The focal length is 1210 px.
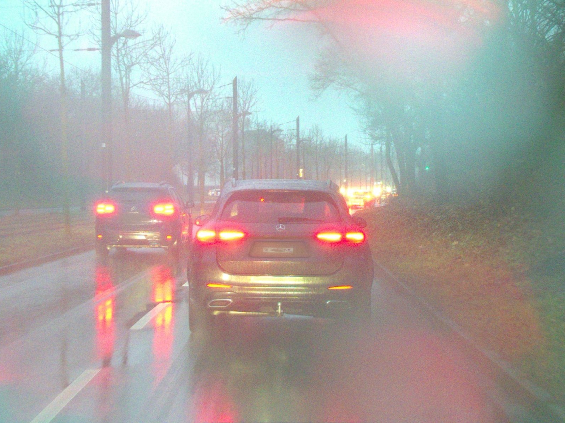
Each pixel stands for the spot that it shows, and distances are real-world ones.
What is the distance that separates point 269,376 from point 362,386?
87 cm

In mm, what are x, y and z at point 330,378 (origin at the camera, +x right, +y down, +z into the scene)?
(440, 1527, 11167)

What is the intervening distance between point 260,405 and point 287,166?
2.22m

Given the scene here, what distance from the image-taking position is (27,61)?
62.4 meters

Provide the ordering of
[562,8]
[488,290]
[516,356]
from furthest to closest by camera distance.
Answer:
[562,8]
[488,290]
[516,356]

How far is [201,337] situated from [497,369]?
3026 millimetres

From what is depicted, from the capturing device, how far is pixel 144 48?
41.7 meters

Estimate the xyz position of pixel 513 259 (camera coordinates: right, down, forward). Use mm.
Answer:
(3543, 732, 18537)

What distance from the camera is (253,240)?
37.0ft

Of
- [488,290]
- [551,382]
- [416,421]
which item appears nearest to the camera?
[551,382]

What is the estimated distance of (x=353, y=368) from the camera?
11152 mm

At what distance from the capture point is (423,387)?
36.6 ft

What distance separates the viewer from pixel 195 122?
11.3 m

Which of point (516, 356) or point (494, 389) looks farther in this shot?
point (516, 356)

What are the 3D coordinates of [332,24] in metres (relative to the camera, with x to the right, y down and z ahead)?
(1.53, -5.70, 37.09)

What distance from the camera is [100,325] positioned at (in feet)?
37.1

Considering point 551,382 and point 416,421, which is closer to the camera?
point 551,382

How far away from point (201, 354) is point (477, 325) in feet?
9.66

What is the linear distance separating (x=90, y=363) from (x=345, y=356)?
92.3 inches

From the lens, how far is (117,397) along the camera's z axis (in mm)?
11295

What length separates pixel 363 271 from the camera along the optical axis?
11255 mm

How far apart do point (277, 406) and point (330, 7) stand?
84.7 feet

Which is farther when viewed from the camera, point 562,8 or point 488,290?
point 562,8
